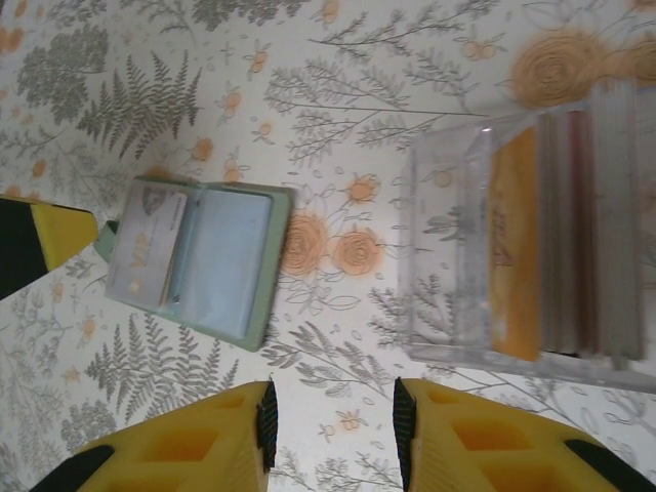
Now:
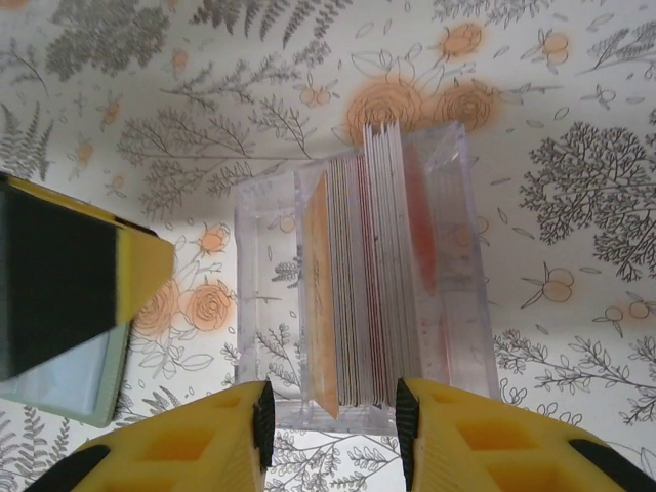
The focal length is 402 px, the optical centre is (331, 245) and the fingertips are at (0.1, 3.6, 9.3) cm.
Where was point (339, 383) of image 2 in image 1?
[540, 330]
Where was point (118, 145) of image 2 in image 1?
[265, 93]
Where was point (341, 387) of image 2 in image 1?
[542, 334]
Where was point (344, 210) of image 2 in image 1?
[555, 167]
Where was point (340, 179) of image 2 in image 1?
[553, 136]
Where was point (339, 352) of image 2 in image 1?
[543, 301]
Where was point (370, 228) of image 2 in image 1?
[586, 186]
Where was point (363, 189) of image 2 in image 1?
[576, 146]
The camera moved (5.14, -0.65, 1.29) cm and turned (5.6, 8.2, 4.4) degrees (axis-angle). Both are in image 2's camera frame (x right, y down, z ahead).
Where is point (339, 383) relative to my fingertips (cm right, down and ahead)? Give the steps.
In image 1: (540, 330)
Lens distortion: small
Without the rotation = (540, 330) rotated by (-5.6, -8.2, -4.4) degrees = (482, 352)
Shift in x = 482 - 339 = 143 px
Pixels from centre = 482 - 331 = 151 px
Depth = (focal length * move right - pixels from centre * move ahead) / shift = (402 * 5.14 - 151 * 1.29) / 143 = (2066.28 - 194.79) / 143 = 1871.49 / 143 = 13.1 cm
Right of the camera = (x - centre x) * depth / focal length = (339 - 331) * 13.1 / 402 = 0.3 cm
Down from the camera = (y - centre y) * depth / focal length = (383 - 245) * 13.1 / 402 = 4.5 cm
From the fingertips = (right, down, depth) - fingertips = (0.3, 4.5, 13.1) - (0.1, 3.6, 9.3) = (0.2, 0.9, 3.8) cm
Is that point where the fingertips would close? no
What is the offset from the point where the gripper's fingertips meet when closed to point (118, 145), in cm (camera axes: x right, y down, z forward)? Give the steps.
In image 1: (265, 93)
Lens distortion: small
Without the rotation = (265, 93) rotated by (-5.6, -8.2, -4.4) degrees = (197, 140)
Shift in x = 197 - 118 = 79 px
Pixels from centre = 197 - 331 = -134 px
Depth = (focal length * move right - pixels from centre * move ahead) / shift = (402 * 5.14 - (-134) * 1.29) / 79 = (2066.28 - (-172.86)) / 79 = 2239.14 / 79 = 28.3 cm
Right of the camera ≈ -15.1 cm
Down from the camera ≈ -7.2 cm
From the fingertips = (right, down, depth) - fingertips = (-15.1, -7.2, 28.3) - (0.1, 3.6, 9.3) = (-15.2, -10.8, 19.0) cm
Is that point where the fingertips would close? no
